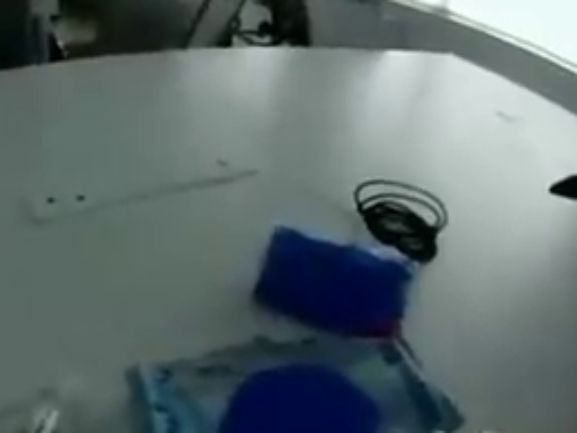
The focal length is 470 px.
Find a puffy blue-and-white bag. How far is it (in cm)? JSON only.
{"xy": [331, 280], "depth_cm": 39.7}
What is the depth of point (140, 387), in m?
0.32
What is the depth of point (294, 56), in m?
1.03
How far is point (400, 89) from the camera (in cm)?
90.6
